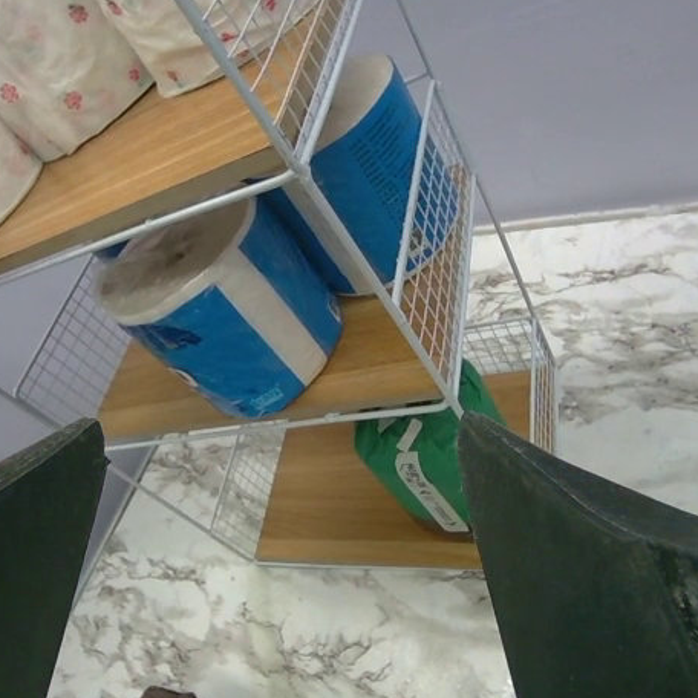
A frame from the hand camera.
Which of the white roll located at (34, 46) and the green roll located at (409, 452) has the smaller distance to the fingertips? Reply in plain English. The nearer one: the white roll.
